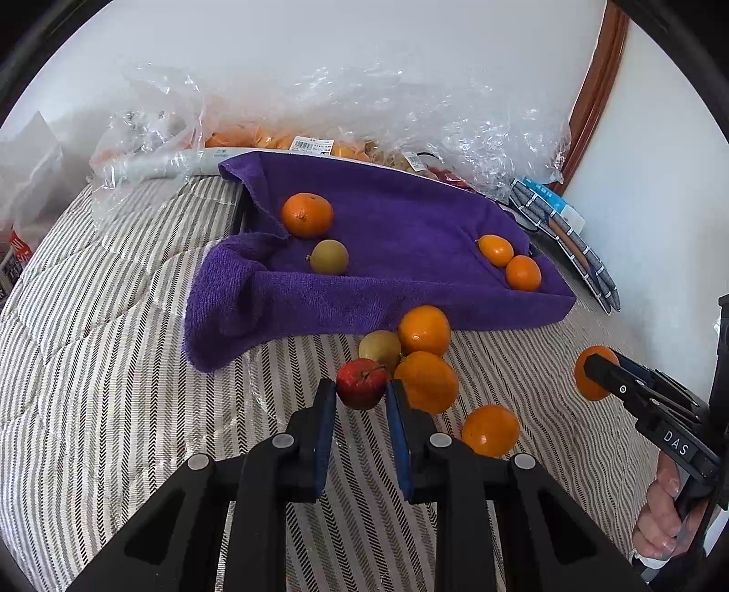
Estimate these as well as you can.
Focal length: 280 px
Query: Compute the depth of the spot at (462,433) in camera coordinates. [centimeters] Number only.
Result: 13.8
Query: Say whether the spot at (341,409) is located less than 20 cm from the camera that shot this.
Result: yes
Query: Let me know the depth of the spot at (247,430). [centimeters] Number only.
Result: 11.7
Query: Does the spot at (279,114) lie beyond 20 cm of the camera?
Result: yes
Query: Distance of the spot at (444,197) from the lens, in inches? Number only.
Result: 13.2
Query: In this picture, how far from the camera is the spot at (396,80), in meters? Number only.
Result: 0.334
